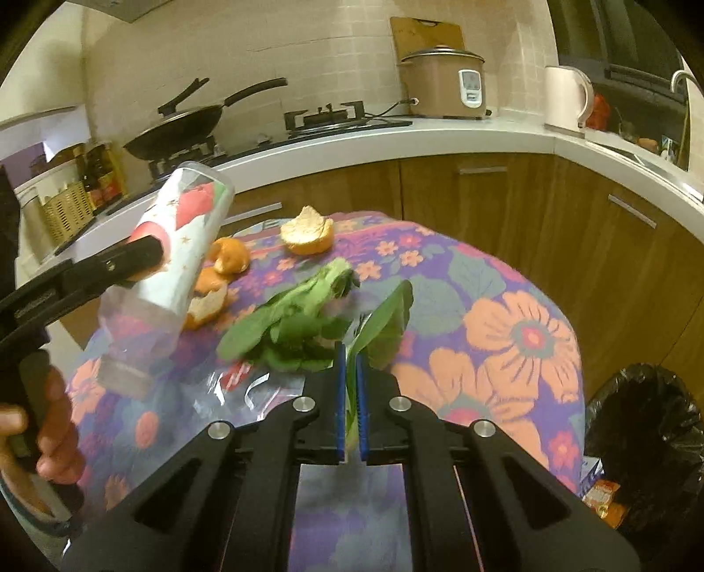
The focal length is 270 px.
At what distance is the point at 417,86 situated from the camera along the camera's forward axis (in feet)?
2.189

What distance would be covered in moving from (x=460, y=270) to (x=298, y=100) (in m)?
0.916

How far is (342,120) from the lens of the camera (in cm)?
63.6

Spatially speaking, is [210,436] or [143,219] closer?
[210,436]

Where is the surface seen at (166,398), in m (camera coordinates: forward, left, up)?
(0.190, 0.169, -0.103)

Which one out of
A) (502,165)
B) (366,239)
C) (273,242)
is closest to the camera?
(366,239)

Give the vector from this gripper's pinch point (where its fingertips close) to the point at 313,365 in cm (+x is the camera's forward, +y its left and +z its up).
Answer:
(5.7, 2.8, -2.0)

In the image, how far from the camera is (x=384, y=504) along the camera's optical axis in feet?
0.377

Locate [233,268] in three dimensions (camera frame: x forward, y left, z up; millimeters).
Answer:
(307, 143, 22)

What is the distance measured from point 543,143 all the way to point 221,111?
33.52 inches

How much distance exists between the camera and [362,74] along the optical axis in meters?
0.790

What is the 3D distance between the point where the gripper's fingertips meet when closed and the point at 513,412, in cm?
11.6

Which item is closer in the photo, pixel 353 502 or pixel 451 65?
pixel 353 502

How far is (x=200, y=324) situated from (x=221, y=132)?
2.882 ft

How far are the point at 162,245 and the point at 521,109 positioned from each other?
1.318 m

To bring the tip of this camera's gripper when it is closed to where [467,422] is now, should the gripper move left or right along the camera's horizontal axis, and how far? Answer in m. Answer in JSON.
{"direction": "right", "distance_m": 0.073}

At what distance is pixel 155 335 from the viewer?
140 millimetres

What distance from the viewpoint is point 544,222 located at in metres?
0.628

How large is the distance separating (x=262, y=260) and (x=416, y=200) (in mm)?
341

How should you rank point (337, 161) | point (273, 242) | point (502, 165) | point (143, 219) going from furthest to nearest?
point (502, 165)
point (337, 161)
point (273, 242)
point (143, 219)

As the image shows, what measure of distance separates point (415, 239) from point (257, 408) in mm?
252

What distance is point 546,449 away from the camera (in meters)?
0.112

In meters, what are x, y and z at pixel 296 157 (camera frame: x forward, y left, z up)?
(0.414, 0.093, 0.216)

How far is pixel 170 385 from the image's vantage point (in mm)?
201

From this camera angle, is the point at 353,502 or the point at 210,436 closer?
the point at 210,436

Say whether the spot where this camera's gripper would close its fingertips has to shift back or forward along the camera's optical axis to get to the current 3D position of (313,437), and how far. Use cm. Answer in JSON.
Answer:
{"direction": "back", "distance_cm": 6.2}

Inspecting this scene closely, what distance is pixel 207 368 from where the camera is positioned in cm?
21.4
